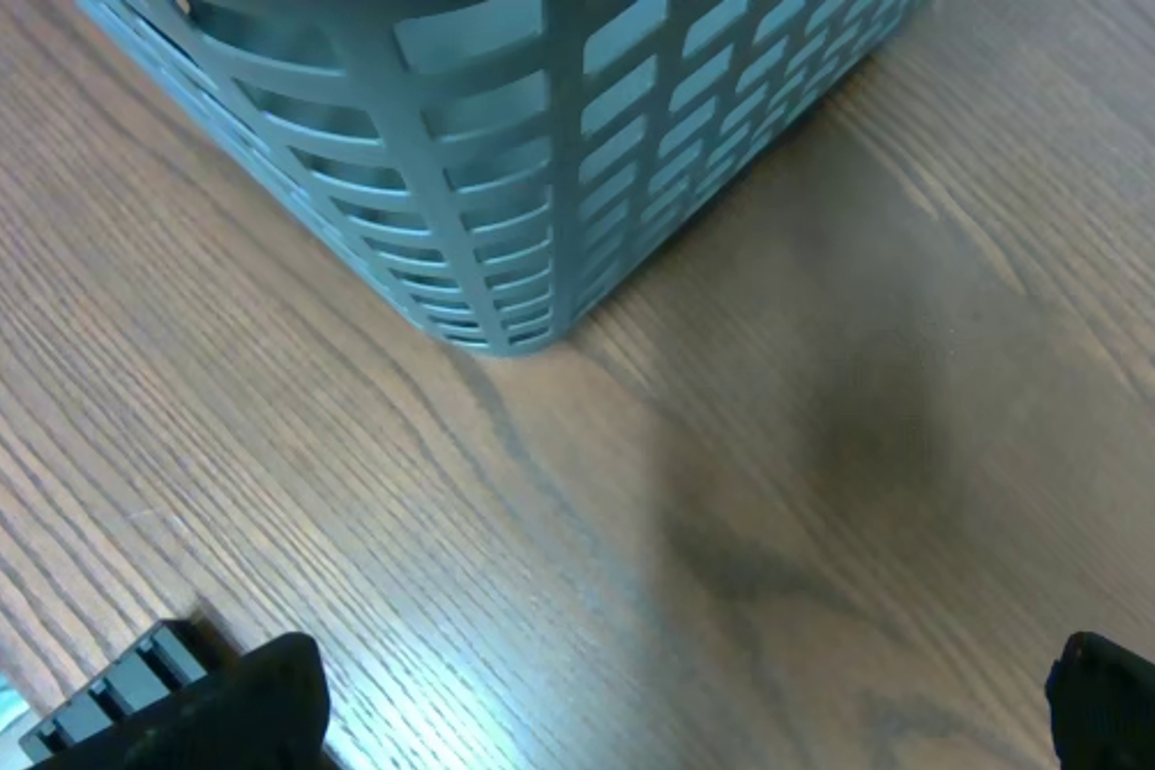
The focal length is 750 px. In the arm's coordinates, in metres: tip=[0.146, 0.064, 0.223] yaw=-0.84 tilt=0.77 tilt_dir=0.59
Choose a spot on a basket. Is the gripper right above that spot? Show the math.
Basket: at (489, 139)
Spot straight below the gripper: (607, 661)
Offset right in the picture ≈ -0.037 m
Offset up in the picture ≈ 0.107 m
Picture right, in the arm's axes = (cos(yaw), sin(yaw)) = (cos(-0.84), sin(-0.84)) = (0.667, -0.745)
Picture up, in the arm's axes = (-sin(yaw), cos(yaw)) = (0.745, 0.667)
Move = offset right × picture right + offset up × picture up = -0.037 × (0.667, -0.745) + 0.107 × (0.745, 0.667) = (0.055, 0.099) m
Target = tip + move = (0.146, 0.064) + (0.055, 0.099) = (0.201, 0.163) m
Length of the move = √(0.055² + 0.099²) = 0.113 m
Lined up (within 0.02 m)? 0.113 ≥ 0.02, so no
